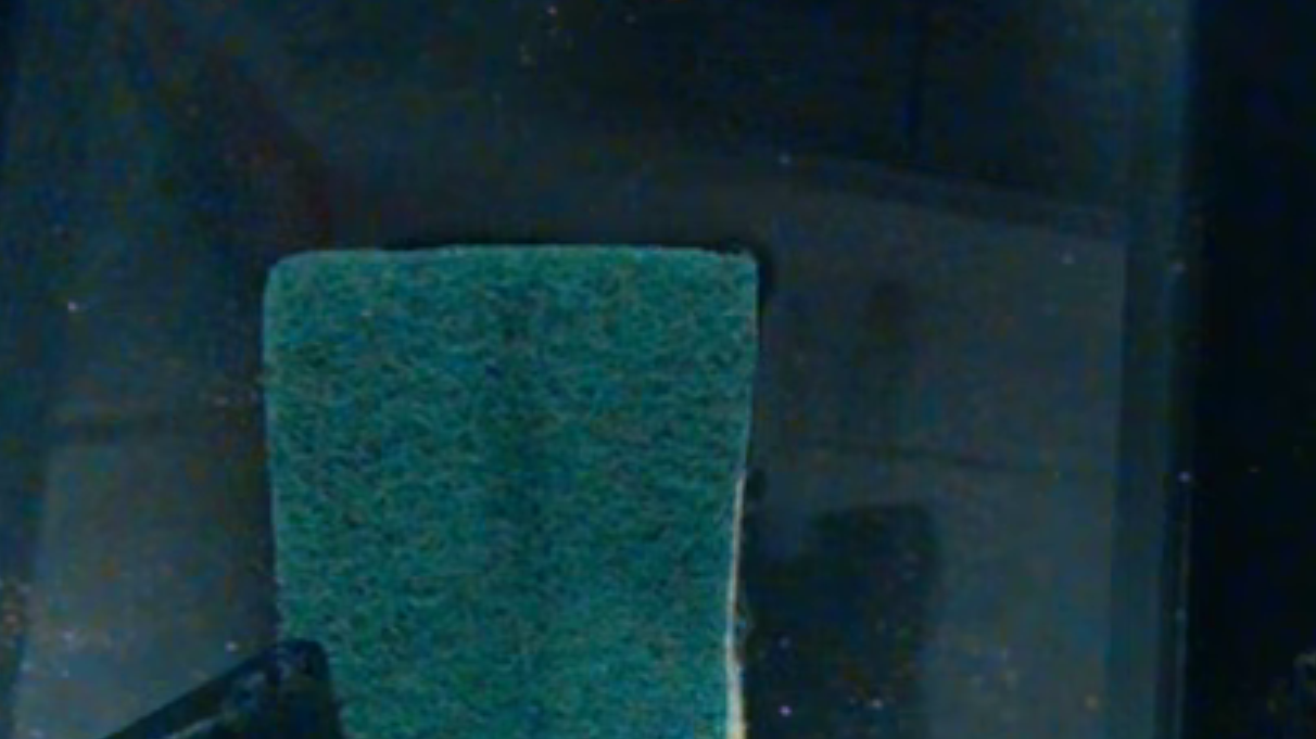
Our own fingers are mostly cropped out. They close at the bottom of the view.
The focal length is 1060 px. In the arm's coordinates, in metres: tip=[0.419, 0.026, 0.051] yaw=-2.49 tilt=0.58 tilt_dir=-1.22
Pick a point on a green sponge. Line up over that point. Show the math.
Green sponge: pixel (513, 555)
Spot straight below the gripper: (747, 636)
Offset right in the image ≈ -0.028 m
Offset up in the image ≈ 0.010 m
Image right, in the arm's axes = (cos(yaw), sin(yaw)) = (cos(-2.49), sin(-2.49)) = (-0.795, -0.606)
Image up, in the arm's axes = (-sin(yaw), cos(yaw)) = (0.606, -0.795)
Move = offset right × image right + offset up × image up = -0.028 × (-0.795, -0.606) + 0.010 × (0.606, -0.795) = (0.028, 0.009) m
Target = tip + move = (0.419, 0.026) + (0.028, 0.009) = (0.447, 0.035) m
Length of the move = √(0.028² + 0.009²) = 0.029 m
Lined up to begin with (within 0.02 m)? 0.029 ≥ 0.02, so no
